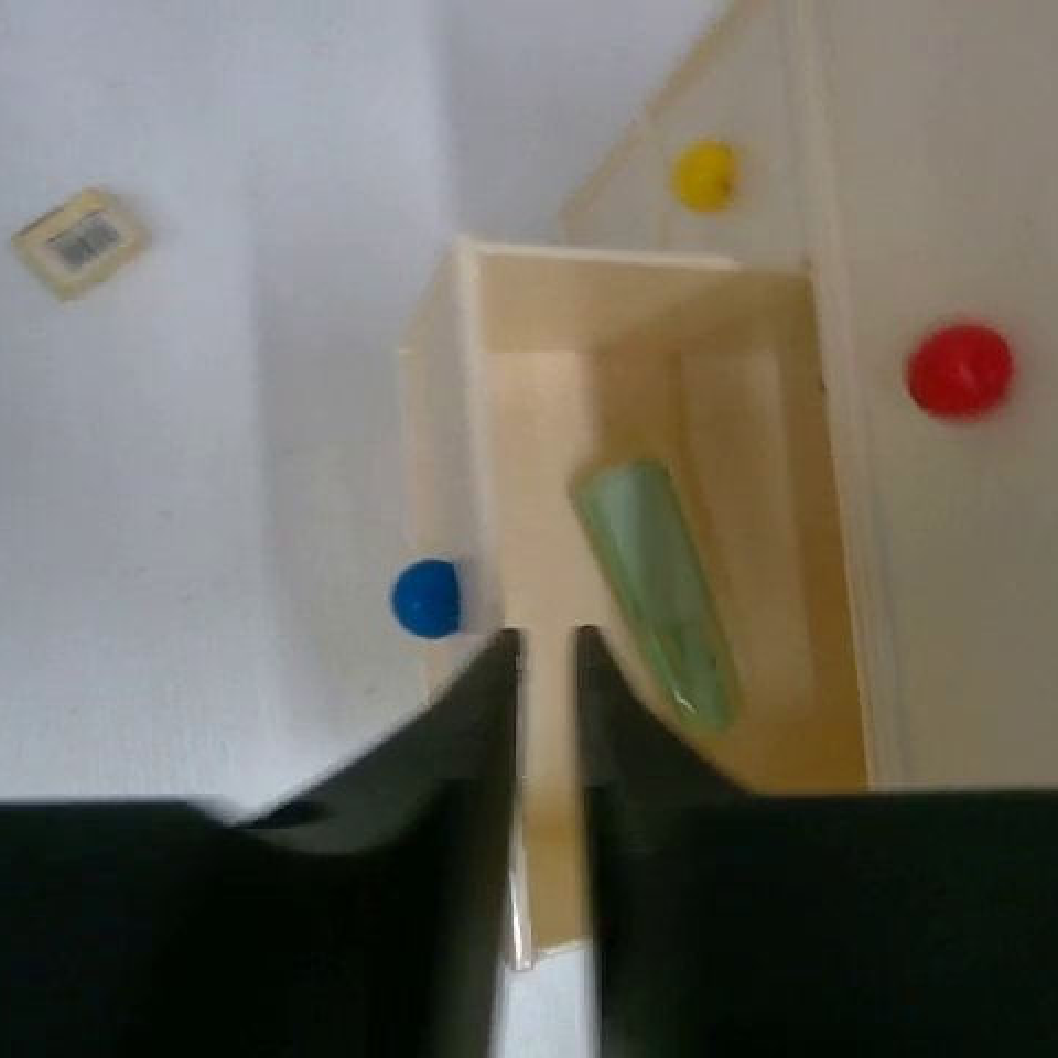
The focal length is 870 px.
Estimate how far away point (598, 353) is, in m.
0.261
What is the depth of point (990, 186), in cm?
15.9
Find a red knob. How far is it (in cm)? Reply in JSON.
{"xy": [959, 364], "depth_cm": 16.0}
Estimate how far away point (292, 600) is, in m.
0.305
